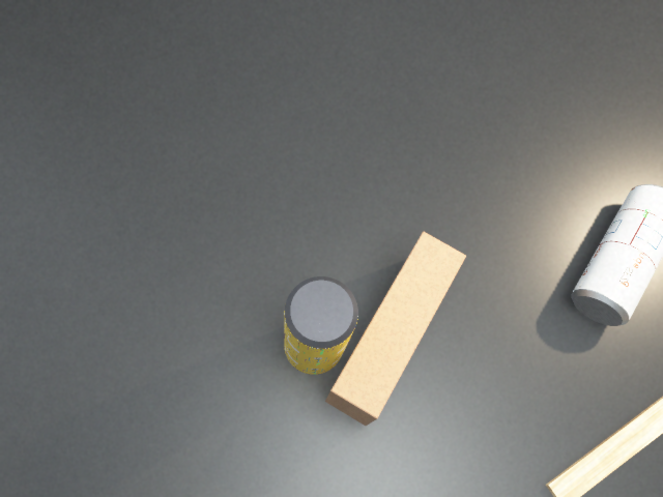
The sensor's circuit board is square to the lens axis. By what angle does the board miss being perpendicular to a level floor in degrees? 71 degrees
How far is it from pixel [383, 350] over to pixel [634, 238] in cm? 26 cm
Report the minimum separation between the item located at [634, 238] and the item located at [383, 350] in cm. 11 cm
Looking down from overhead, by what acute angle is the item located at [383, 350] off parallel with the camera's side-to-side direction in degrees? 60 degrees
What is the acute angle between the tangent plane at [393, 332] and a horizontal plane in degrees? 0 degrees
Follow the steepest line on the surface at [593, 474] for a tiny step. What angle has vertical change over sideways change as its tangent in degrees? 0 degrees
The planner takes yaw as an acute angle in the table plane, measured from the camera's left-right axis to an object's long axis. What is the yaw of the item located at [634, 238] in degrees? 56 degrees
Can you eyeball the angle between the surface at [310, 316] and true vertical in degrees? 90 degrees
